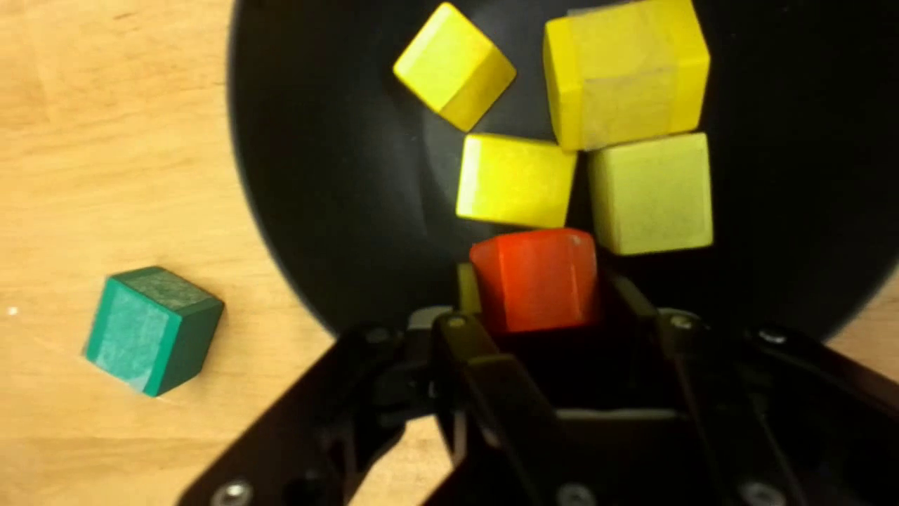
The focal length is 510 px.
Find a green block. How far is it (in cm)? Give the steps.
Position in the image: (148, 330)
Edges: (130, 386), (173, 273)
Apparent size = √((173 - 130)² + (386 - 273)²) = 121 px
Actual size ≈ 4.9 cm
Depth = focal length × actual size / apparent size = 510 × 4.9 / 121 = 20.7 cm
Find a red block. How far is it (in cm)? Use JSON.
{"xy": [541, 279], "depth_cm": 14.9}
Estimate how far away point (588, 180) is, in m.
0.186
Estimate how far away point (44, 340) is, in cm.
25.5
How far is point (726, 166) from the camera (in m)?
0.167
